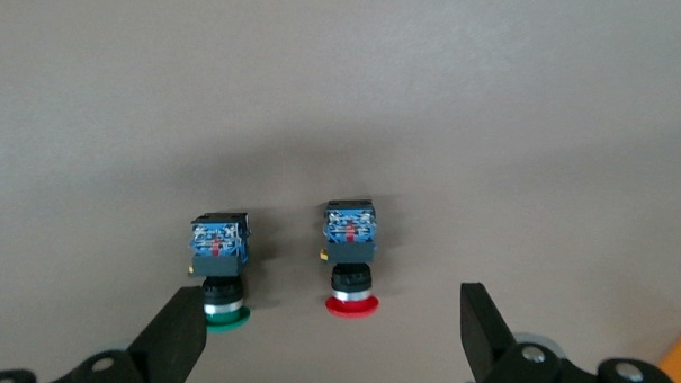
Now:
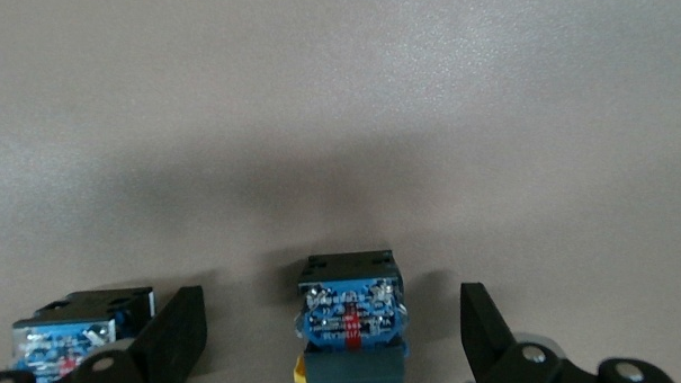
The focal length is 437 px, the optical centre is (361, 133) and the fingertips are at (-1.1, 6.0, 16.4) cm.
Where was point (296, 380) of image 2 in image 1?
[322, 257]
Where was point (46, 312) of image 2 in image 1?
[202, 219]
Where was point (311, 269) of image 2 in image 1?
[331, 205]
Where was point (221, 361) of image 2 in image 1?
[280, 251]
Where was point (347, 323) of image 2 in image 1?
[347, 229]
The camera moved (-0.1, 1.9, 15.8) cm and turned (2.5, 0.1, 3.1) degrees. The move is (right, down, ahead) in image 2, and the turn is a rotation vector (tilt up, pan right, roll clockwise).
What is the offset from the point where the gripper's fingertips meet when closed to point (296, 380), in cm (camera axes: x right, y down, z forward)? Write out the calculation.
Same point in image 1: (322, 257)
Lens distortion: small
With the camera's turn undone = (322, 257) rotated by (-2.5, -0.1, -3.1) degrees = (328, 280)
Disparity in y = 280 − 380 = -100 px
Pixels from centre = 280 − 133 = 147 px
Depth = (focal length × move down − pixels from centre × move ahead) ÷ disparity = (437 × 1.9 − 147 × 15.8) ÷ (-100) = (830.3 − 2322.6) ÷ (-100) = -1492.3 ÷ (-100) = 14.9 cm
Right of the camera = (x − centre x) × depth ÷ focal length = (296 − 361) × 14.9 ÷ 437 = -2.2 cm
Down from the camera = (y − centre y) × depth ÷ focal length = (380 − 133) × 14.9 ÷ 437 = 8.4 cm
From the fingertips = (right, down, depth) − fingertips = (-2.2, 8.4, 14.9) − (-1.1, 6.0, 16.4) = (-1.1, 2.4, -1.5) cm
Between the fingers? no
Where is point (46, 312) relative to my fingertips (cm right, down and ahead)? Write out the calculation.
Same point in image 1: (202, 219)
Lens distortion: small
With the camera's turn undone = (202, 219) rotated by (-2.5, -0.1, -3.1) degrees = (205, 248)
Disparity in x = 205 − 46 = 159 px
Pixels from centre = 205 − 361 = -156 px
Depth = (focal length × move right − pixels from centre × move ahead) ÷ disparity = (437 × (-0.1) − (-156) × 15.8) ÷ 159 = (-43.7 − (-2464.8)) ÷ 159 = 2421.1 ÷ 159 = 15.2 cm
Right of the camera ≈ -11.1 cm
Down from the camera ≈ 6.3 cm
From the fingertips = (right, down, depth) − fingertips = (-11.1, 6.3, 15.2) − (-1.1, 6.0, 16.4) = (-10.0, 0.3, -1.2) cm
Between the fingers? no
